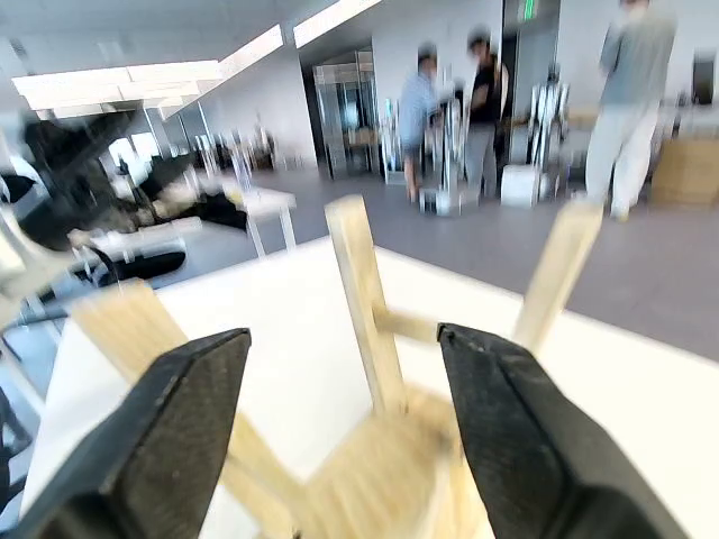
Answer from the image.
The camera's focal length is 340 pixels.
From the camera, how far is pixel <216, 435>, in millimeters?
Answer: 77
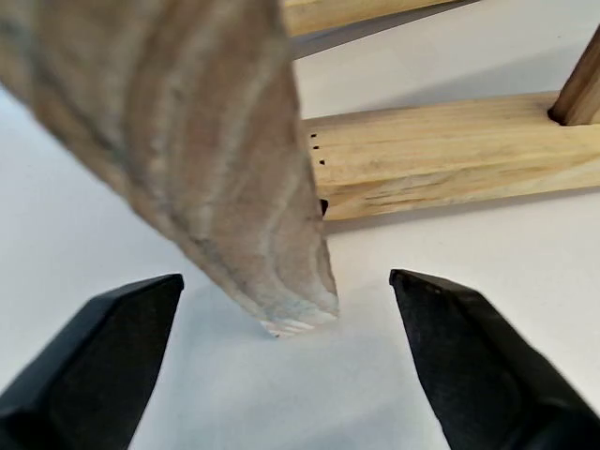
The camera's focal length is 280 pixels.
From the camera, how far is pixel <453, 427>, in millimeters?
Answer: 65
